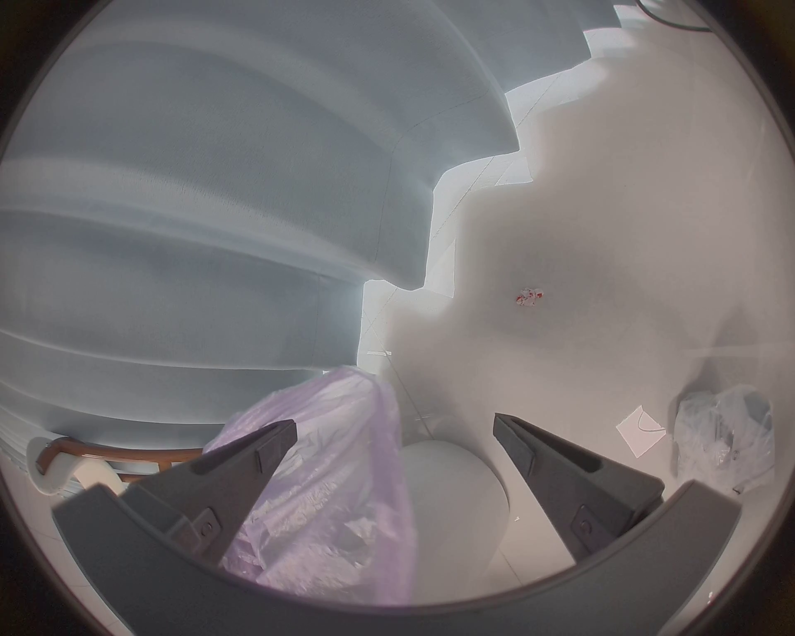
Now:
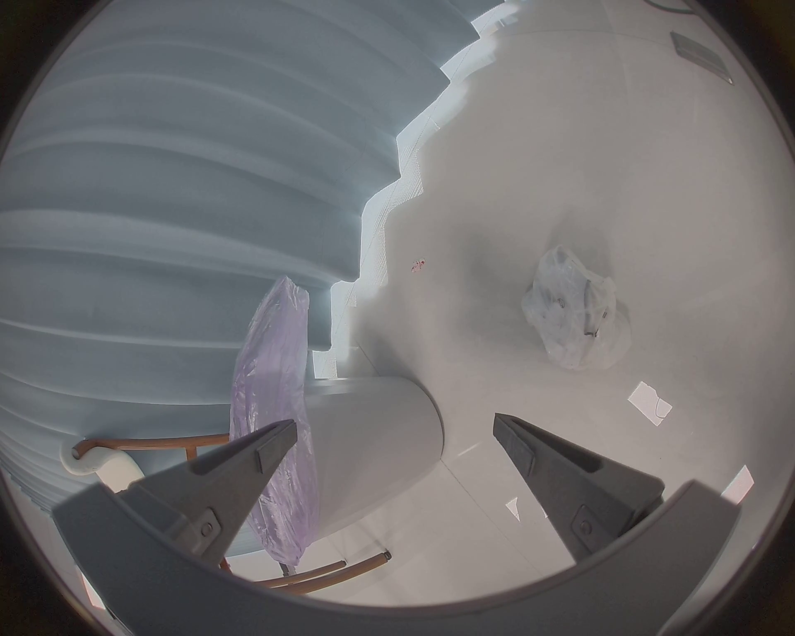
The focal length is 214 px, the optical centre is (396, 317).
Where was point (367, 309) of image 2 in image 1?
[419, 329]
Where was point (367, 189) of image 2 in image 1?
[456, 153]
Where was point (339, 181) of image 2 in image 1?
[419, 128]
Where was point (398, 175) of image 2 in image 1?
[514, 147]
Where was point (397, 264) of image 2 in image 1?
[487, 281]
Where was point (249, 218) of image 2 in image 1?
[256, 154]
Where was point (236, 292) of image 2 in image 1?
[222, 280]
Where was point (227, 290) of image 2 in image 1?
[209, 278]
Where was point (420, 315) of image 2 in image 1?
[517, 373]
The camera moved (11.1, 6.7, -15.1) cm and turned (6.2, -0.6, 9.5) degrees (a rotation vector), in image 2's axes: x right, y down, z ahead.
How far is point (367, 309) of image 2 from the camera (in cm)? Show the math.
In image 1: (419, 329)
Lens distortion: small
With the camera's turn undone = (419, 329) rotated by (-6.2, 0.6, -9.5) degrees = (425, 348)
Disparity in x = 425 - 367 = 58 px
Pixels from centre = 425 - 396 = 29 px
Depth = (focal length * move right - pixels from centre * move ahead) / disparity = (214 * 11.1 - 29 * (-15.1)) / 58 = (2375.4 - (-437.9)) / 58 = 2813.3 / 58 = 48.5 cm
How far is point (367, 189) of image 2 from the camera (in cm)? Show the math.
In image 1: (456, 153)
Lens distortion: too large to triangulate
Estimated depth: about 41.6 cm
